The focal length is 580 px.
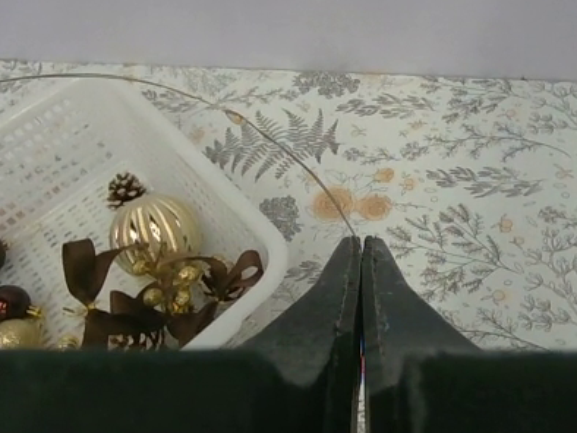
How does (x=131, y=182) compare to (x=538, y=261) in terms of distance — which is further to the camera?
(x=131, y=182)

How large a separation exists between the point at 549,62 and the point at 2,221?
0.578 metres

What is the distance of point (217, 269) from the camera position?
44.7 cm

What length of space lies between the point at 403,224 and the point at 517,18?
0.747 feet

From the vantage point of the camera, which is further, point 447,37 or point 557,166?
point 447,37

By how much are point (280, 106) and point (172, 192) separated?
0.158 meters

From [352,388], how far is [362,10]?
549 millimetres

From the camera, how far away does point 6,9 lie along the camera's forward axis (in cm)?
74.9

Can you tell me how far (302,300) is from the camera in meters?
0.103

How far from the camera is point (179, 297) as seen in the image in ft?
1.431

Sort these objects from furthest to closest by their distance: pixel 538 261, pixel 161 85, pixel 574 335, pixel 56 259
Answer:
pixel 161 85 > pixel 56 259 > pixel 538 261 > pixel 574 335

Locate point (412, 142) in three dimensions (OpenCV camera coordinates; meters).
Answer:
(0.125, -0.075, 0.565)

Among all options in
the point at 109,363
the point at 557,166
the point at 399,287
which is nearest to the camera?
the point at 109,363

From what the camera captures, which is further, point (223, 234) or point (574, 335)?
point (223, 234)

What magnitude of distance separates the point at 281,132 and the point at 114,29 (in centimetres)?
26.3

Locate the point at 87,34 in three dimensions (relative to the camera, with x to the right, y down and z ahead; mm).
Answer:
(-250, -229, 741)

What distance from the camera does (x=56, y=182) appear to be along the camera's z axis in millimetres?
630

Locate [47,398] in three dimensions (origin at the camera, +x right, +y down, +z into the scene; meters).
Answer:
(-0.014, 0.010, 0.036)

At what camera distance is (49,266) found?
596 millimetres

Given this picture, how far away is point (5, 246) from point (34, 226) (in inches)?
1.38

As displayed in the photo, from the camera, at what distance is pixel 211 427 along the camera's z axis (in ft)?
0.109

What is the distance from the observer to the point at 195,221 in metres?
0.514

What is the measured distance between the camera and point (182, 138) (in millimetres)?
499
